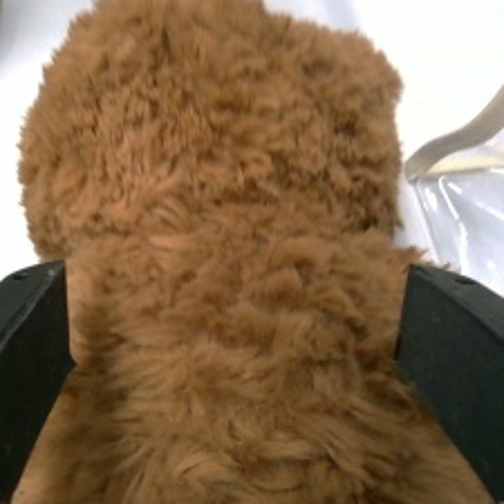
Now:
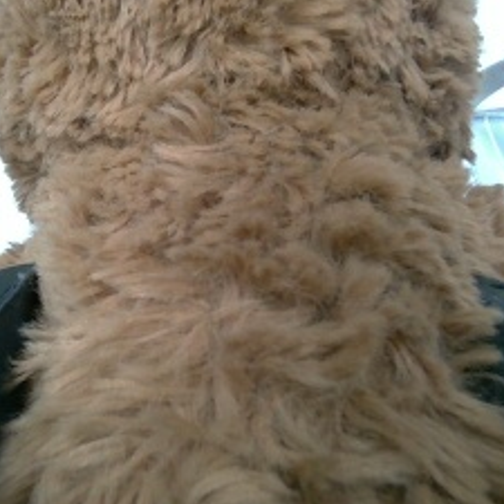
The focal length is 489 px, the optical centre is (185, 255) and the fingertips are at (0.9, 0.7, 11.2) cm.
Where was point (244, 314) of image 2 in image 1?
[210, 353]
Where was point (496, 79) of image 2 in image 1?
[434, 154]
